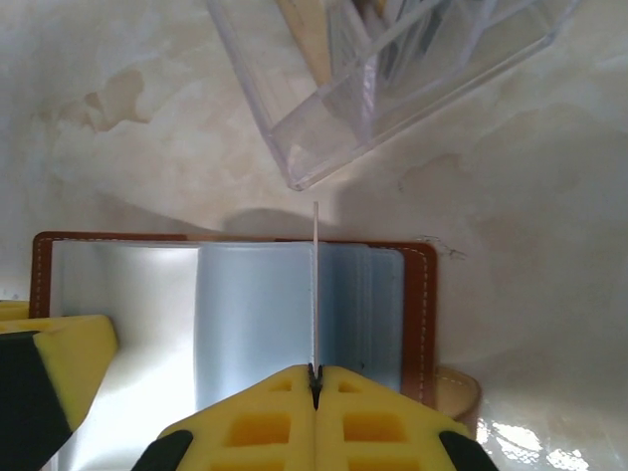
**Question:** If I'm looking through this camera, how far away is the spot at (591, 167) (cm)? Format: JSON
**Answer:** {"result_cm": 11.1}

**Question:** From where this photo was taken, how far away is the spot at (51, 85) (cm)? Format: JSON
**Answer:** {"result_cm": 20.5}

**Question:** How far does the camera sit from the spot at (122, 407) (cm)? Format: JSON
**Answer:** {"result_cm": 16.1}

**Question:** From the spot at (112, 271), how far is the spot at (461, 436) (cm)? Format: JSON
**Answer:** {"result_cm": 14.5}

